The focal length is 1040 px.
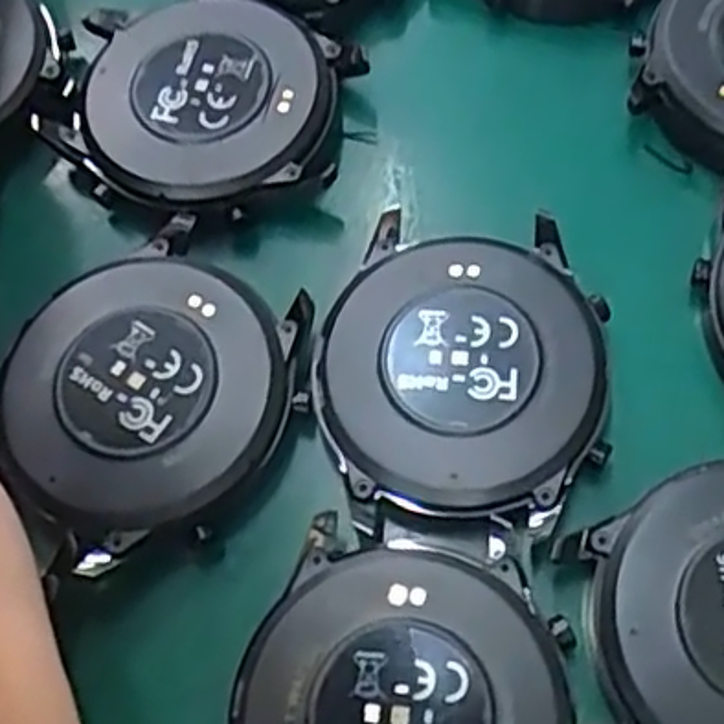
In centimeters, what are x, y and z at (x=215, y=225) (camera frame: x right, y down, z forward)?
(-2.5, -2.3, 18.0)

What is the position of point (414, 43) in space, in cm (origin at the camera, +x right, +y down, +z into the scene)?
(1.0, -6.3, 20.2)

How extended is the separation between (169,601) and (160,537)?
11 mm

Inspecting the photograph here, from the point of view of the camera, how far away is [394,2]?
200 mm

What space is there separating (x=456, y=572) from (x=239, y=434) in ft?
0.128

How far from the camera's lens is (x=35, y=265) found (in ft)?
0.613

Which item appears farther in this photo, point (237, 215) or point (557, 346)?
point (237, 215)

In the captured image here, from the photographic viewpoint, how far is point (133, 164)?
0.593 feet

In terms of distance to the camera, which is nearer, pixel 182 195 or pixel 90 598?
pixel 90 598

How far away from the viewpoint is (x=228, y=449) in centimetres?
15.8

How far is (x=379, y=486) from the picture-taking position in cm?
15.4

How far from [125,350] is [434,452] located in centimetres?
5.1

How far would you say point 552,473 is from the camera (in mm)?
151

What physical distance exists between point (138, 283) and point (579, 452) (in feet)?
0.244

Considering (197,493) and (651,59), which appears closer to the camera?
(197,493)

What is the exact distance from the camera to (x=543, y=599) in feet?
0.480

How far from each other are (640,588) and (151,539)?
7.0 centimetres

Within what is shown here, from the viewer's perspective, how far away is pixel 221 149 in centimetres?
17.8

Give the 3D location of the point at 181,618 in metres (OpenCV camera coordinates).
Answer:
(-0.027, 0.038, 0.160)

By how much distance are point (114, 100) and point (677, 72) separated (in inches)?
3.90

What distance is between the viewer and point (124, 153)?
0.181 meters
